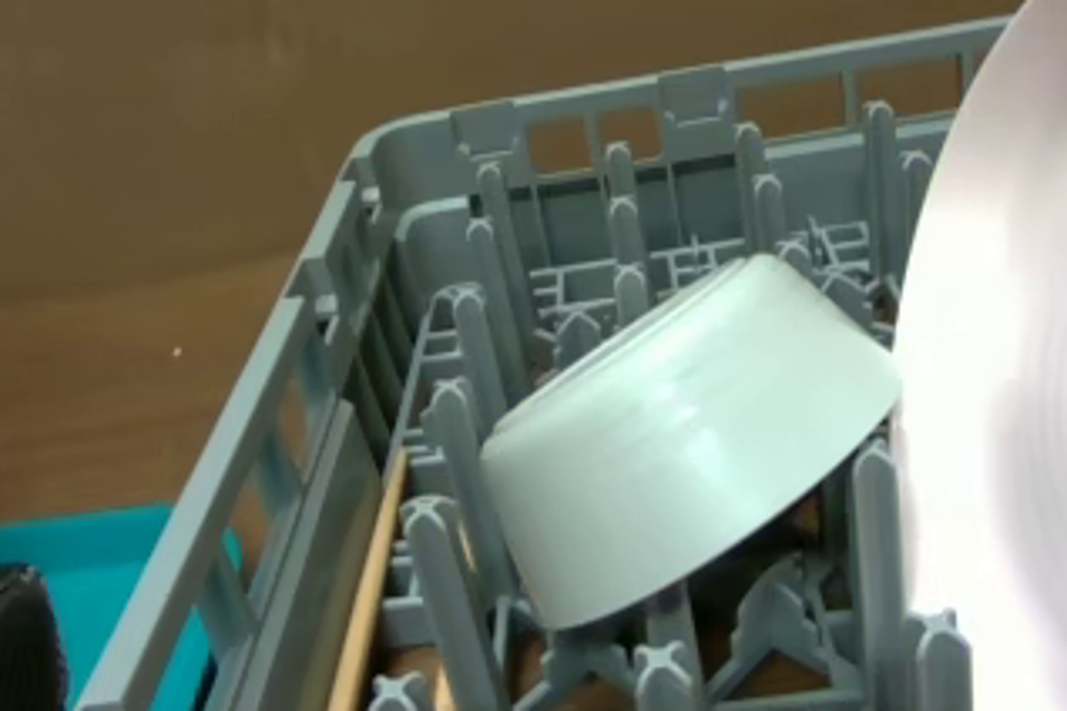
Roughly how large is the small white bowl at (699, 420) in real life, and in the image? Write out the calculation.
True size ≈ 9.9 cm
Opposite edges: (513, 552), (849, 319)
Apparent size = √((849 − 513)² + (552 − 319)²) = 409 px
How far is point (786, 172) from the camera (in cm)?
48.7
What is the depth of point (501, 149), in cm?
49.0
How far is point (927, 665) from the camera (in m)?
0.200
